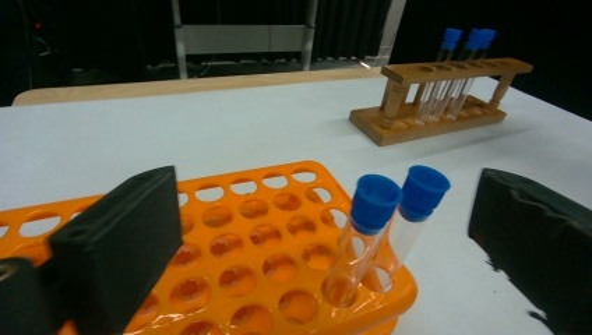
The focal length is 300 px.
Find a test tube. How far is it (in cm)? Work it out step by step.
Position in the image: (377, 197)
Edge pixels: (342, 235), (375, 247)
Apparent span = √((375 - 342)² + (247 - 235)²) = 35 px
Physical span ≈ 1.4 cm
Depth = focal length · physical span / apparent span = 300 · 1.4 / 35 = 12.0 cm
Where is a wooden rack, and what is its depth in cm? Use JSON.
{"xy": [387, 123], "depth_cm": 35.7}
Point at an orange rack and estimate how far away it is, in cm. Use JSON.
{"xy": [264, 217], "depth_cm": 18.4}
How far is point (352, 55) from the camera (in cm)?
264.0
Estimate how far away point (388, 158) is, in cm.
34.2
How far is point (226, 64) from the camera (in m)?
2.199
